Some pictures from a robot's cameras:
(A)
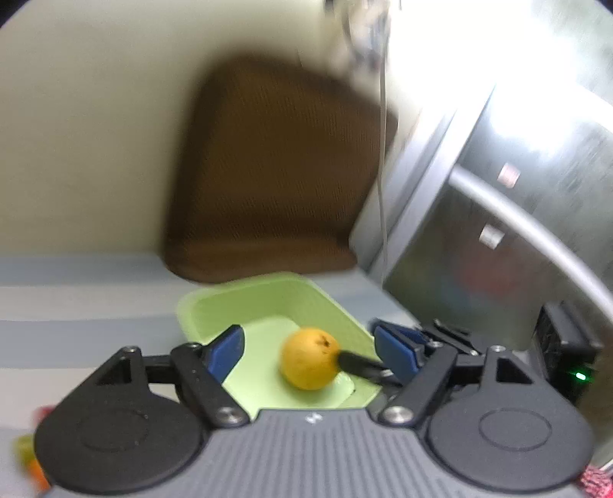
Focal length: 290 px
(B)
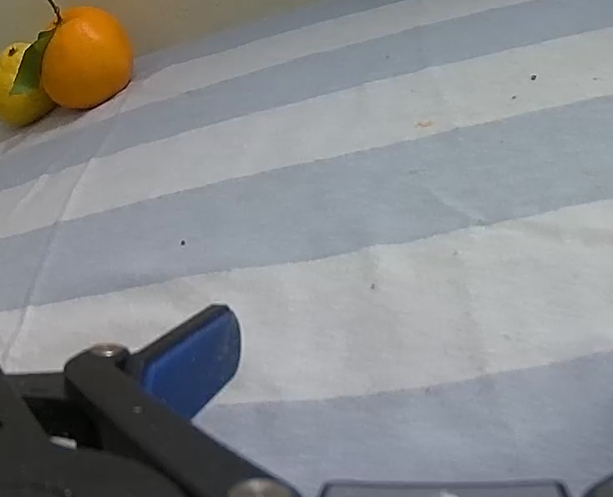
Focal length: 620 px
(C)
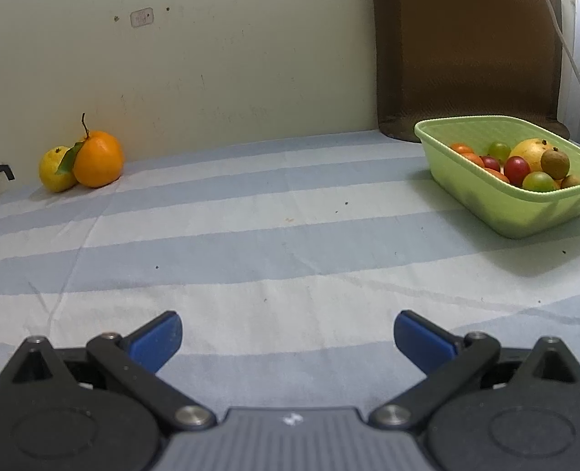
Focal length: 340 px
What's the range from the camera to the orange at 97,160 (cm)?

From the viewpoint of this photo, the orange at 97,160 is 39.1 cm away.

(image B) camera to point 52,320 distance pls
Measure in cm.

In camera coordinates, point 52,320 has a depth of 27.1 cm.

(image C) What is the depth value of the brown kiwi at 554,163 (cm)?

In camera coordinates, the brown kiwi at 554,163 has a depth of 21.9 cm.

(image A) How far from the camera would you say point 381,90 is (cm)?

The camera's distance to point 381,90 comes out to 29.9 cm.

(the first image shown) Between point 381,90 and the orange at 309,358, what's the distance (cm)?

The estimated distance from the orange at 309,358 to point 381,90 is 31.7 cm.

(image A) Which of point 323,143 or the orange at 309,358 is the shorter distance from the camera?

From the camera's viewpoint, the closer of point 323,143 and the orange at 309,358 is the orange at 309,358.

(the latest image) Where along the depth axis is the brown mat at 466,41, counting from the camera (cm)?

The camera depth at the brown mat at 466,41 is 39.3 cm.

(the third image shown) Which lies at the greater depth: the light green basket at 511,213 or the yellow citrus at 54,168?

Between the yellow citrus at 54,168 and the light green basket at 511,213, the one that lies farther from the camera is the yellow citrus.

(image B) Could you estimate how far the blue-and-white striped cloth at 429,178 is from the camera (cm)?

The estimated depth of the blue-and-white striped cloth at 429,178 from the camera is 24.0 cm.

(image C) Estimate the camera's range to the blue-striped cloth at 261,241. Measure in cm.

The photo places the blue-striped cloth at 261,241 at a depth of 27.2 cm.

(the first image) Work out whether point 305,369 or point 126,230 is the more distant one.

Comparing how far point 305,369 and point 126,230 are from the camera, the farther is point 126,230.

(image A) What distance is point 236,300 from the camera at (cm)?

Seen from the camera, point 236,300 lies at a depth of 29.3 cm.

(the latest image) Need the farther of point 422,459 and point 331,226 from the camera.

As for point 422,459 and point 331,226, the farther away is point 331,226.

